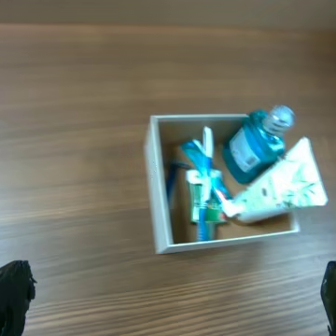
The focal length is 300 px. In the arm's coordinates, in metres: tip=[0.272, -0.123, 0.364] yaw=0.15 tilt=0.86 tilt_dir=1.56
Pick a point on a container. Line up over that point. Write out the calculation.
Container: at (160, 190)
Spot straight below the gripper: (128, 288)
Gap right in the picture: about 0.029 m
Gap up in the picture: about 0.119 m
Picture right, in the arm's axes = (cos(yaw), sin(yaw)) = (cos(0.15), sin(0.15)) = (0.989, 0.149)
Picture up, in the arm's axes = (-sin(yaw), cos(yaw)) = (-0.149, 0.989)
Move = gap right * picture right + gap up * picture up = 0.029 * (0.989, 0.149) + 0.119 * (-0.149, 0.989) = (0.011, 0.122) m
Target = tip + move = (0.272, -0.123) + (0.011, 0.122) = (0.283, -0.001) m
Distance to move = sqrt(0.011^2 + 0.122^2) = 0.122 m
Lined up before the move (within 0.02 m)? 0.122 >= 0.02, so no
